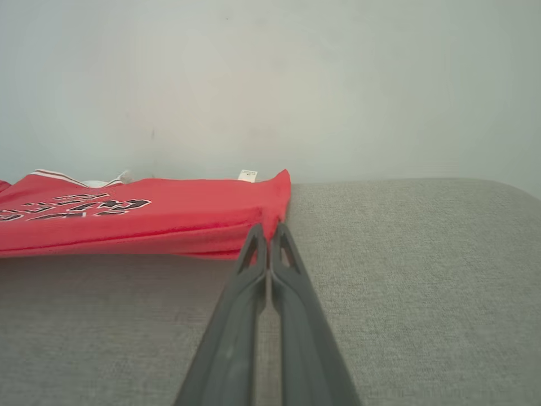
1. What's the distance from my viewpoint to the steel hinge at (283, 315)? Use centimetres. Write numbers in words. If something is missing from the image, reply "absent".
absent
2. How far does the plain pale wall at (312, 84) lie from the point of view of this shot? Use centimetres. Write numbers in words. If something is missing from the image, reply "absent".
forty-three centimetres
